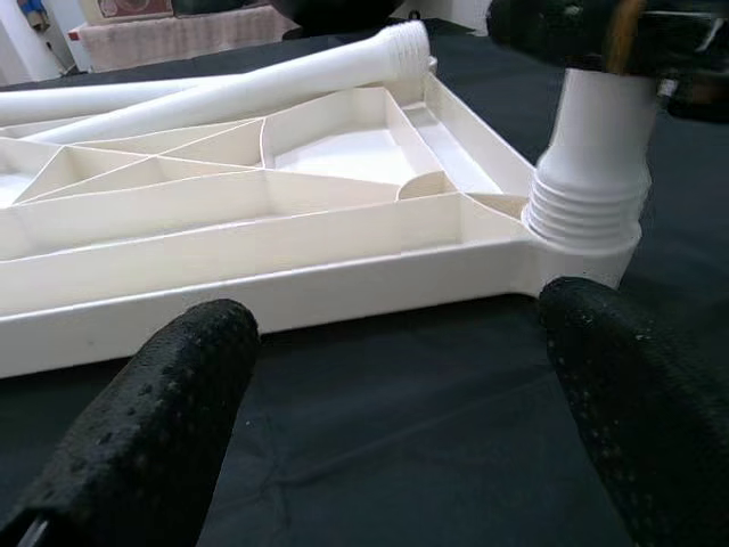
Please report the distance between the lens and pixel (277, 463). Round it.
Approx. 7 in.
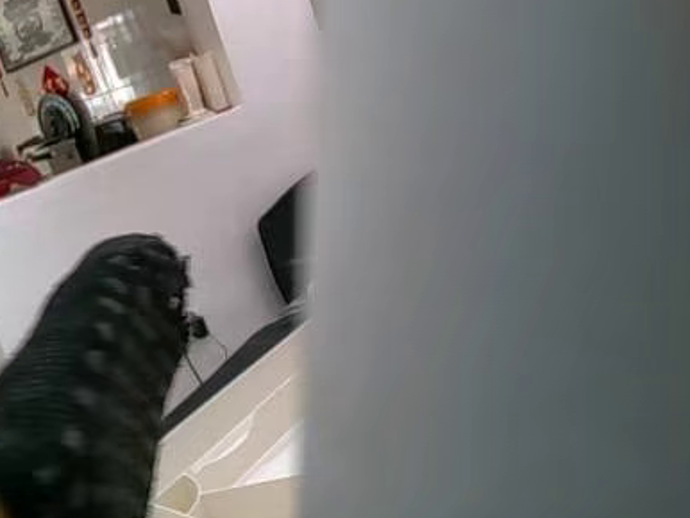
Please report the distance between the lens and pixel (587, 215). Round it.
Approx. 2 in.
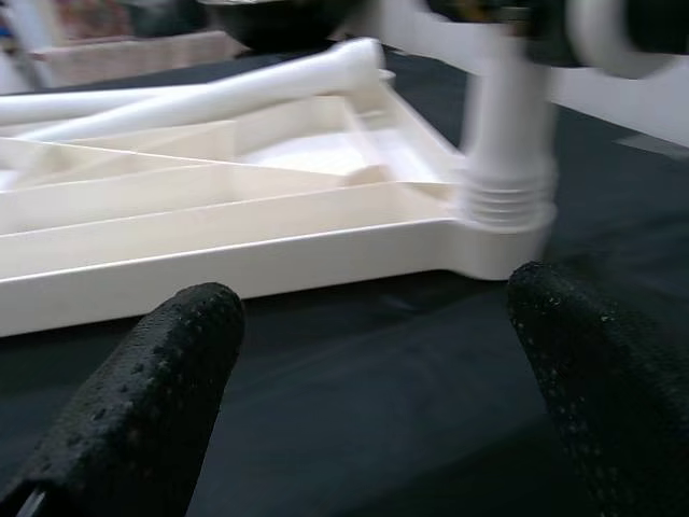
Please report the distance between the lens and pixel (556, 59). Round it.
Approx. 7 in.
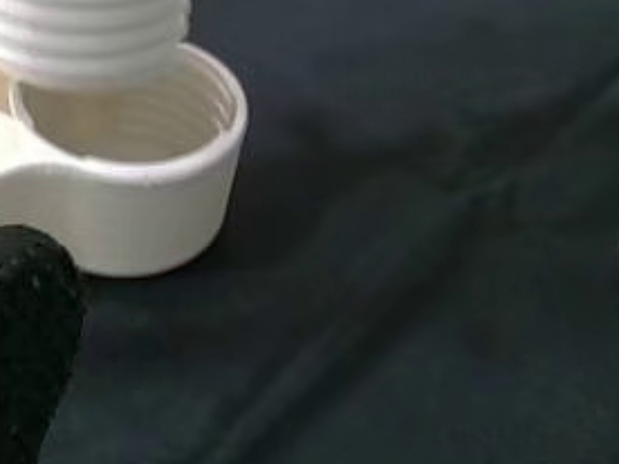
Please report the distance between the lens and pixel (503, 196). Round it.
Approx. 11 in.
